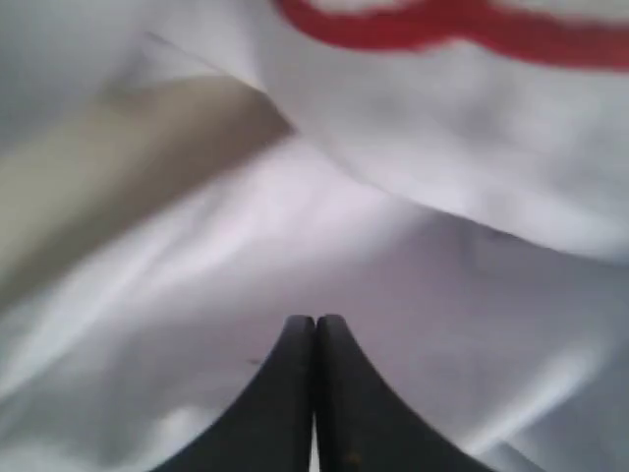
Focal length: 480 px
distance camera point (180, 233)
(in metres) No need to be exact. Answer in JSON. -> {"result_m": 0.16}
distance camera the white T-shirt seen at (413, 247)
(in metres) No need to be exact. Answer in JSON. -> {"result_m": 0.17}
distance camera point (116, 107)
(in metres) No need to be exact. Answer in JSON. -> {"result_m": 0.16}
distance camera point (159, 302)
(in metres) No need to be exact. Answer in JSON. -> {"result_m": 0.16}
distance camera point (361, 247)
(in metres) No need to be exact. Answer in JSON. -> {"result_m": 0.17}
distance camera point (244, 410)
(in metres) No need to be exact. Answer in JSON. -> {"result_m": 0.08}
